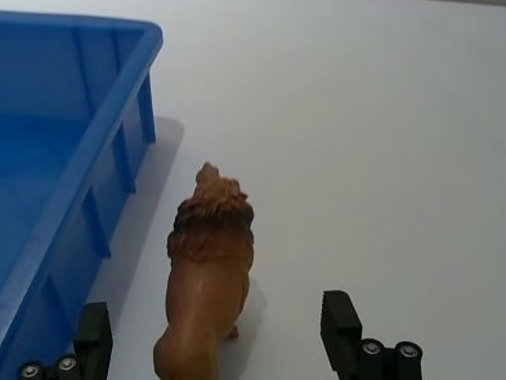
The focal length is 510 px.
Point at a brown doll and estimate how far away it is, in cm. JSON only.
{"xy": [210, 240], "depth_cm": 18.7}
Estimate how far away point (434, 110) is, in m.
0.344
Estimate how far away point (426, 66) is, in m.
0.385
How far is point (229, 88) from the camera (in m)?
0.367
